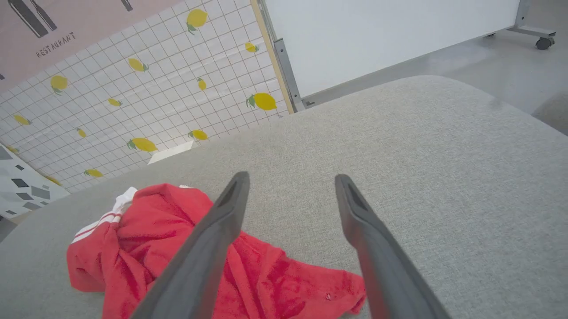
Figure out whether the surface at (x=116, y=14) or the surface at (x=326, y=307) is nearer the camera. surface at (x=326, y=307)
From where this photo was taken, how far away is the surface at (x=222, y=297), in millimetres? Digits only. 200
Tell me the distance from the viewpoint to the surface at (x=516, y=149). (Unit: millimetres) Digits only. 244
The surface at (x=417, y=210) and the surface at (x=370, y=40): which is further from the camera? surface at (x=370, y=40)
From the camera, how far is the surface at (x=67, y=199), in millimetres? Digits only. 489
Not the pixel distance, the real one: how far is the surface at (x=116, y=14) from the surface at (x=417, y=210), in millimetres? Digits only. 981
